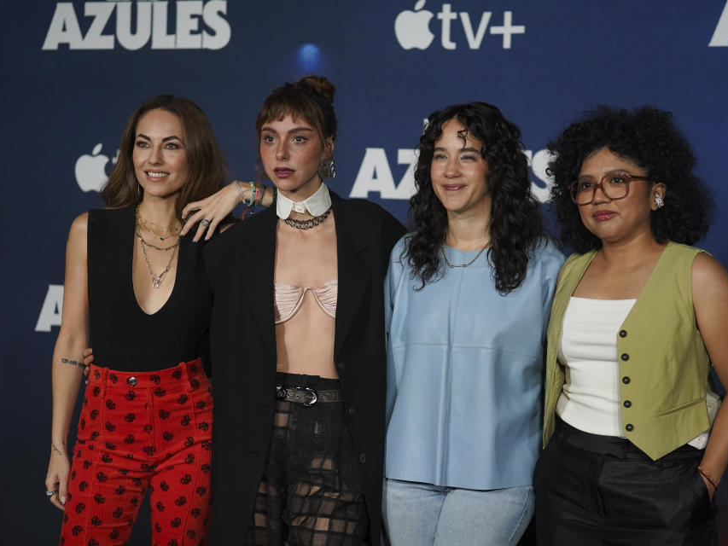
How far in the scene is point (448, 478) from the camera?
2306 millimetres

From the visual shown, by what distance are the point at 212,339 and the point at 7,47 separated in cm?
270

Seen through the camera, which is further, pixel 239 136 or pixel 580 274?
pixel 239 136

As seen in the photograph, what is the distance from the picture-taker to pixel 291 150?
2624mm

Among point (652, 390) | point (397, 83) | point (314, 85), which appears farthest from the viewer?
point (397, 83)

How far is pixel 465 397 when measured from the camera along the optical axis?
2.31m

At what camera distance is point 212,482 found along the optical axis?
254 centimetres

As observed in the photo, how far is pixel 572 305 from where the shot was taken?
92.5 inches

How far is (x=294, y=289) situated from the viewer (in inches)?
101

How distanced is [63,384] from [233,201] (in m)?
0.86

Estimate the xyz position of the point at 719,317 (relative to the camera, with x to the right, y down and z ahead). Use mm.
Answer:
(967, 122, 2178)

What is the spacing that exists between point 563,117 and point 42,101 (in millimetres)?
2747

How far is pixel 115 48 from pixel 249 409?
2.61 m

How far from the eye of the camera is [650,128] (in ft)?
7.89

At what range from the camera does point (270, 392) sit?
7.99 ft

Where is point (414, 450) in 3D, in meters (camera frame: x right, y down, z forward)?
(0.15, 0.52, 2.35)

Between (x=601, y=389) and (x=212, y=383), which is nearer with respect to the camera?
(x=601, y=389)

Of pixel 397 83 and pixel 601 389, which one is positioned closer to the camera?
pixel 601 389

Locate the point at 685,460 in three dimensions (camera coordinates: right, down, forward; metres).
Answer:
(0.88, 0.51, 2.19)

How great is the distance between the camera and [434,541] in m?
2.31

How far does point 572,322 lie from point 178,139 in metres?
1.47

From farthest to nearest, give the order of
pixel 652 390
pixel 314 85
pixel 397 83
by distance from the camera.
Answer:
pixel 397 83 → pixel 314 85 → pixel 652 390

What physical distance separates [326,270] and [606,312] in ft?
2.88
